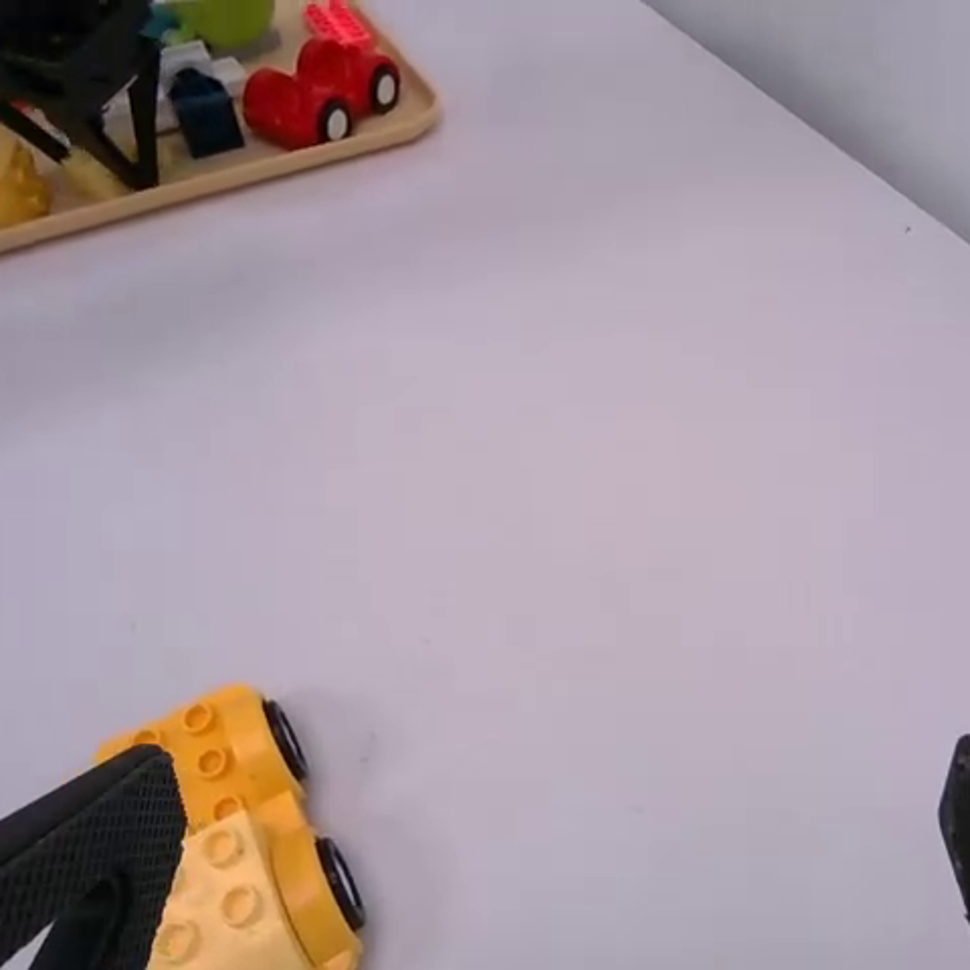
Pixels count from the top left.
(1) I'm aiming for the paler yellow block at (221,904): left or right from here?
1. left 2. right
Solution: 1
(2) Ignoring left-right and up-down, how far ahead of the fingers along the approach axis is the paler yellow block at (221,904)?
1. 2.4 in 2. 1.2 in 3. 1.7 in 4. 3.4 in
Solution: 1
